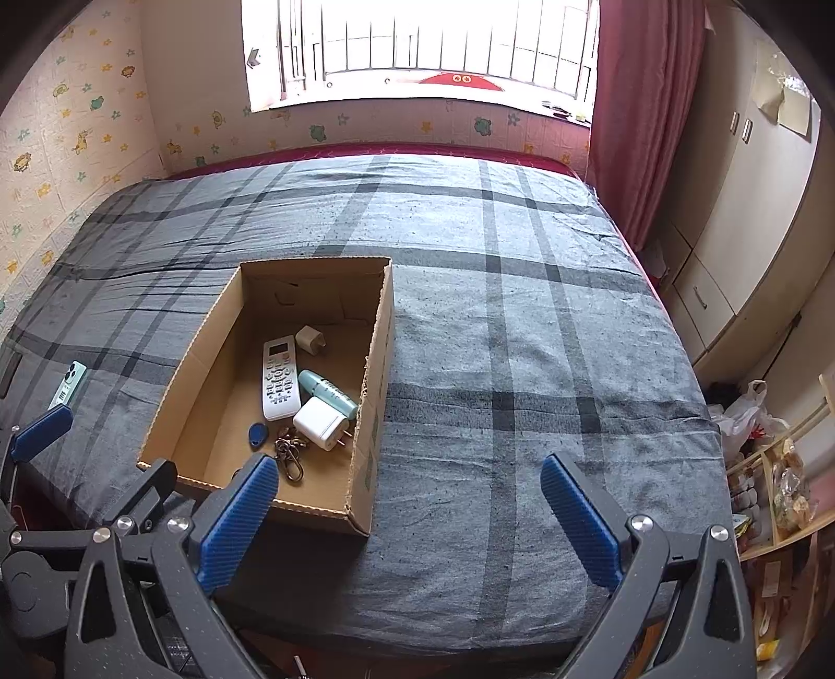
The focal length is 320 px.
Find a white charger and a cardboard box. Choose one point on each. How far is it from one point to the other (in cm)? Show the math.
White charger: pixel (317, 420), depth ≈ 33.5 cm
Cardboard box: pixel (207, 411), depth ≈ 33.0 cm
Offset across the image ≈ 14.5 cm
Depth offset = 33.5 − 33.0 = 0.5 cm
Distance = √(offset across the image² + depth offset²) = √(14.5² + 0.5²) = 14.5 cm
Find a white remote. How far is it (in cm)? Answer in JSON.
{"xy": [279, 385], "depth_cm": 36.9}
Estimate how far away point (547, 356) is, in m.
0.422
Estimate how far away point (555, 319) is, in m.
0.469
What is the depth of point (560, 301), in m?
0.494
